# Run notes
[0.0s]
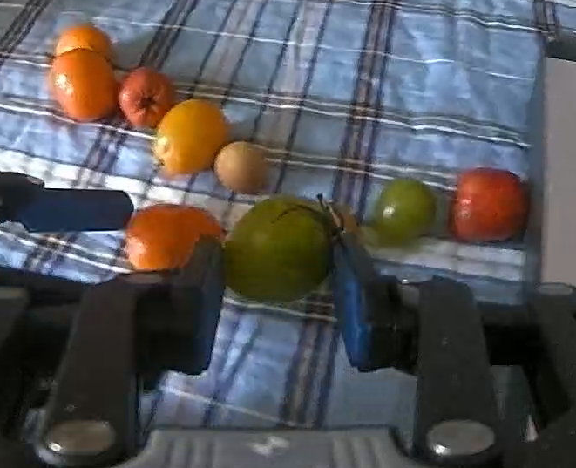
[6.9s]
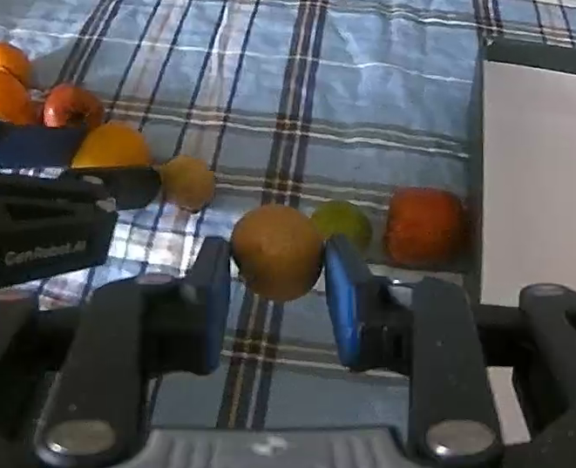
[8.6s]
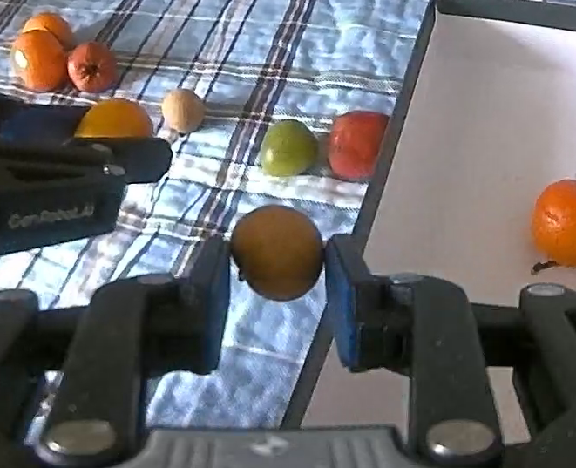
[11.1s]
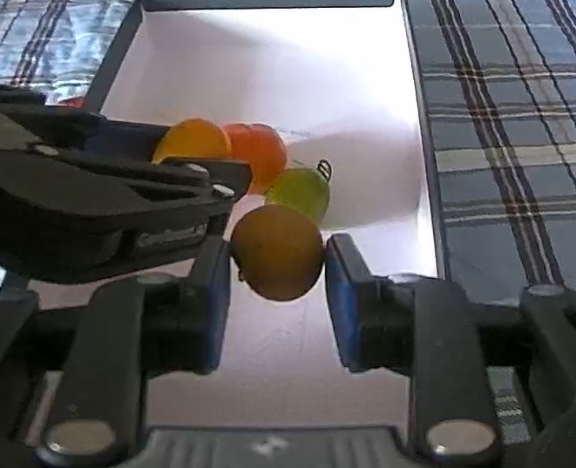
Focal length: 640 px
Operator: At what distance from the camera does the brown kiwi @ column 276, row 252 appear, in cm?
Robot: 13.7 cm
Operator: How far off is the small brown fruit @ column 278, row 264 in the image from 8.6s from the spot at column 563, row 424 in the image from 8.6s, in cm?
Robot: 8.3 cm
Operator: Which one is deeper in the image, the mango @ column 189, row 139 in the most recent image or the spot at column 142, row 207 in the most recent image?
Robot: The mango @ column 189, row 139 in the most recent image
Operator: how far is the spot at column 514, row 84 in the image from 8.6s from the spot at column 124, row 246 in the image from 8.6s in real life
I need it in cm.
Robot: 21.8 cm
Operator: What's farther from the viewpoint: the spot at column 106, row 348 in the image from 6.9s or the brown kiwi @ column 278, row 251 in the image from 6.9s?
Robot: The brown kiwi @ column 278, row 251 in the image from 6.9s
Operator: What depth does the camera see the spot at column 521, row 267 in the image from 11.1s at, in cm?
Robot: 28.3 cm
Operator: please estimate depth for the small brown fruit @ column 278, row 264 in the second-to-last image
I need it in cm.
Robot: 13.8 cm
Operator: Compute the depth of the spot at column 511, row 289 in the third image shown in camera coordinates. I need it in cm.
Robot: 25.5 cm
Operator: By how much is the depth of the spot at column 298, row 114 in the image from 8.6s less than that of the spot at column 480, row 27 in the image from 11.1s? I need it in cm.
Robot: 6.7 cm
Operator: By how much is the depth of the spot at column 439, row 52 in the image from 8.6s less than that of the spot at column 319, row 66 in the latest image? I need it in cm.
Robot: 5.6 cm
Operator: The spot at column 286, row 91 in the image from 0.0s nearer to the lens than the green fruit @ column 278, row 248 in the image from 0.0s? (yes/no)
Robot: No
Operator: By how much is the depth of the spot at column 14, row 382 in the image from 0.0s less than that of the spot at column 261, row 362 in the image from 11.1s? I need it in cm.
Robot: 18.7 cm
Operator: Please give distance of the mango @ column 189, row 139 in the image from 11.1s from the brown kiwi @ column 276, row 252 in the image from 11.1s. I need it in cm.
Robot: 14.2 cm
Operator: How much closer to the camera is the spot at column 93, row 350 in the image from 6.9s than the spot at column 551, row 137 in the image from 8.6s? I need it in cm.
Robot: 22.7 cm
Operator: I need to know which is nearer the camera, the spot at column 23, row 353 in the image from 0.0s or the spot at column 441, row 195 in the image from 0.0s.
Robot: The spot at column 23, row 353 in the image from 0.0s
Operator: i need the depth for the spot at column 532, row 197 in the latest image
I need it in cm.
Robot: 30.8 cm
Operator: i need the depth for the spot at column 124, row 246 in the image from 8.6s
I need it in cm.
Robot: 29.7 cm
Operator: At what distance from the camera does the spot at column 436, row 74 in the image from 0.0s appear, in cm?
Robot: 34.4 cm
